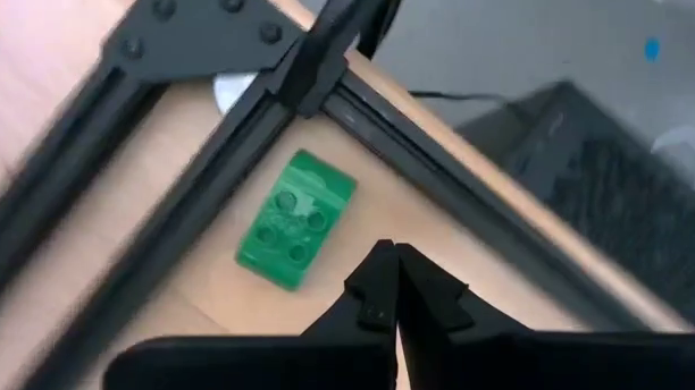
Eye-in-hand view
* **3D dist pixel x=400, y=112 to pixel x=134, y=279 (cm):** 14.1
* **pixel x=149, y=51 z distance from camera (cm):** 15.2
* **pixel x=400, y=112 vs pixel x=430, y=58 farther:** pixel x=430, y=58
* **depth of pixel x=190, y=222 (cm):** 16.5
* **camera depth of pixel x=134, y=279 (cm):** 16.6
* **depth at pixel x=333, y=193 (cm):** 16.5
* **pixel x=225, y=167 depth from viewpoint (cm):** 16.3
